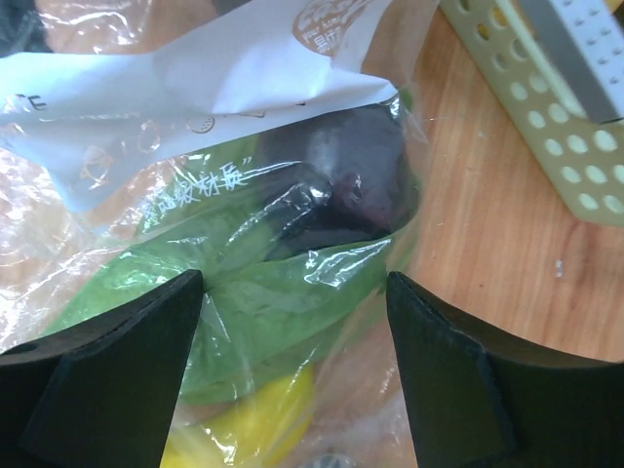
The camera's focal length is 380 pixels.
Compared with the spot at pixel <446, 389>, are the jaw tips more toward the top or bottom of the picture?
The jaw tips are nearer the top of the picture than the spot at pixel <446, 389>.
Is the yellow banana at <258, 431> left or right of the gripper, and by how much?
About 0.5 inches left, I think.
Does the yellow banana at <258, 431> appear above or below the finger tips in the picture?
In the picture, the yellow banana at <258, 431> is below the finger tips.
